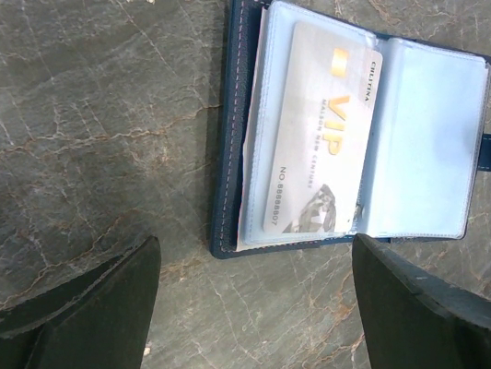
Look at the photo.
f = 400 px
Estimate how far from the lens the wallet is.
Approx. 18.5 cm.
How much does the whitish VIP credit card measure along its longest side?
Approx. 8.5 cm.
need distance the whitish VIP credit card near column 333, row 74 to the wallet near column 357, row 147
Approx. 3.6 cm.
